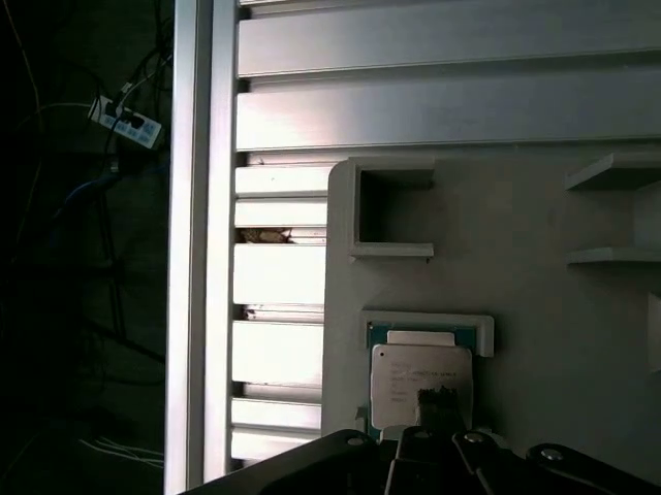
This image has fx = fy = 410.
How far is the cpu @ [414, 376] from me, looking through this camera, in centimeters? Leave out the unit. 17.4
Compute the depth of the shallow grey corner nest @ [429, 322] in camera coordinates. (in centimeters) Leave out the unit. 17.9
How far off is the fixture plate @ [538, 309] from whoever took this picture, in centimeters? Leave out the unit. 18.0
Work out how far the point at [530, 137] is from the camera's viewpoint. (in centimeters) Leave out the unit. 18.7
